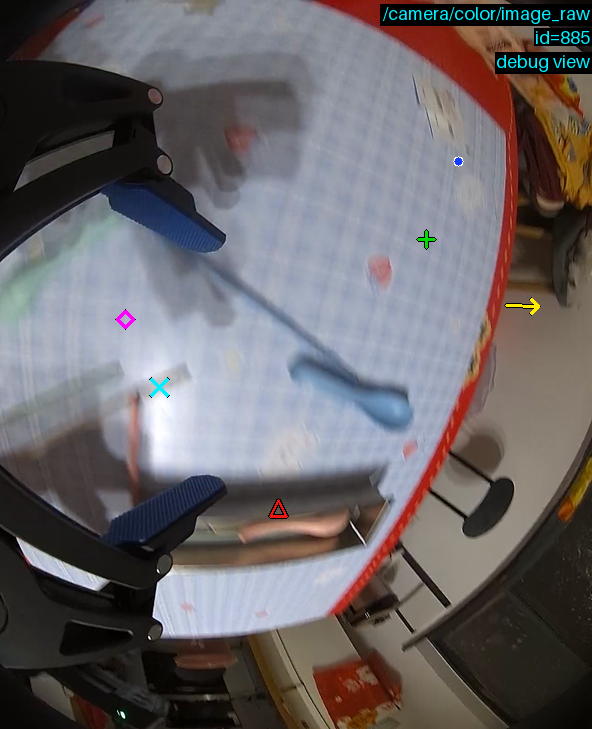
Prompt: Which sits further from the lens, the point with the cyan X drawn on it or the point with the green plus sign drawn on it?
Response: Between the point with the green plus sign drawn on it and the point with the cyan X drawn on it, the object deeper in the scene is the point with the green plus sign drawn on it.

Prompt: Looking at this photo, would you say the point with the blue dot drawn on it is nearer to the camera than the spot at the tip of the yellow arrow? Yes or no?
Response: yes

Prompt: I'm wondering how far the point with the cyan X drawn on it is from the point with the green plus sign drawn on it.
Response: The direct distance between the point with the green plus sign drawn on it and the point with the cyan X drawn on it works out to 10.9 inches.

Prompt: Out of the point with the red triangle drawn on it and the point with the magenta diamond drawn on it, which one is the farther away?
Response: From the camera's viewpoint, the farther of the point with the red triangle drawn on it and the point with the magenta diamond drawn on it is the point with the red triangle drawn on it.

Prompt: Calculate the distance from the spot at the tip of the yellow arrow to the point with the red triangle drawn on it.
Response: The point with the red triangle drawn on it lies at a distance from the spot at the tip of the yellow arrow of about 42.7 inches.

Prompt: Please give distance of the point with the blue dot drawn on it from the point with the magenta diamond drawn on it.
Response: As the crow flies, the point with the blue dot drawn on it to the point with the magenta diamond drawn on it is 14.5 inches.

